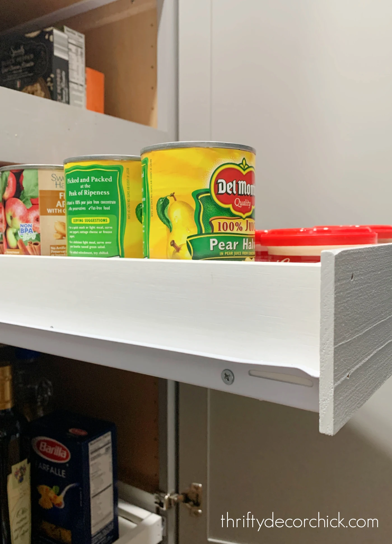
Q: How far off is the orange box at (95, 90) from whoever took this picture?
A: 70.2cm
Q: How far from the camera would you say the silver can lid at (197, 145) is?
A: 43.3cm
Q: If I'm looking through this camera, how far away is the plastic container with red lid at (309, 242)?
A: 46.6cm
